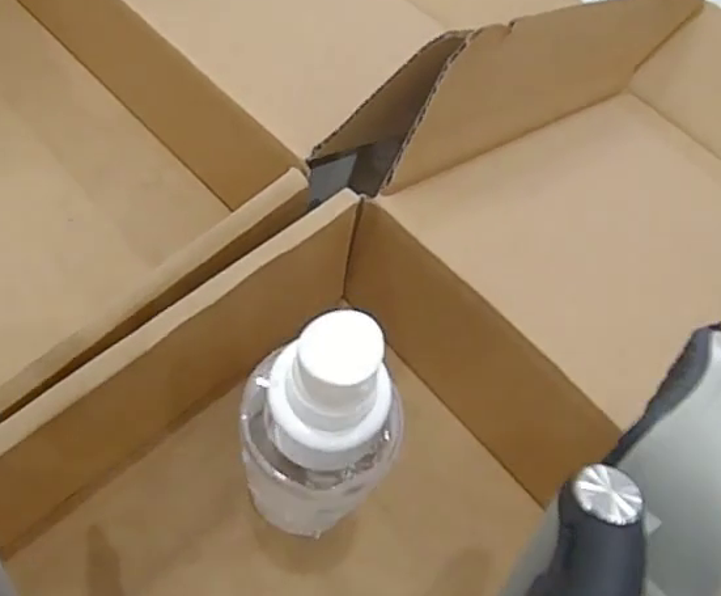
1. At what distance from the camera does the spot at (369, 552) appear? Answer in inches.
roughly 8.9 in
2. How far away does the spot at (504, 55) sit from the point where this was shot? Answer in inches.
roughly 8.5 in
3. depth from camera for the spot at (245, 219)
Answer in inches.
roughly 8.0 in
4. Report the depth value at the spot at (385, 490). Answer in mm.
roughly 236 mm
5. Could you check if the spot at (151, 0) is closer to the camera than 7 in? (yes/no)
no
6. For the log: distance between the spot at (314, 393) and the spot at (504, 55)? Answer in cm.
roughly 15.2 cm
